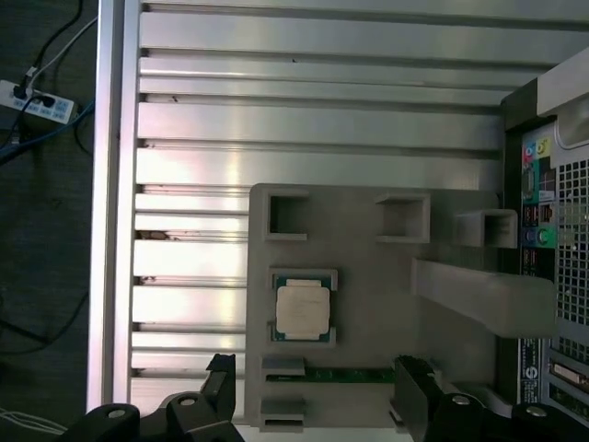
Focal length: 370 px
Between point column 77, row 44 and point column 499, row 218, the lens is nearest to point column 499, row 218.
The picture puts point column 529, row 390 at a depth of 12.0 inches.
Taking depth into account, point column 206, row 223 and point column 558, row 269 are 10.9 inches apart.
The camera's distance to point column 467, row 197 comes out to 12.4 inches.
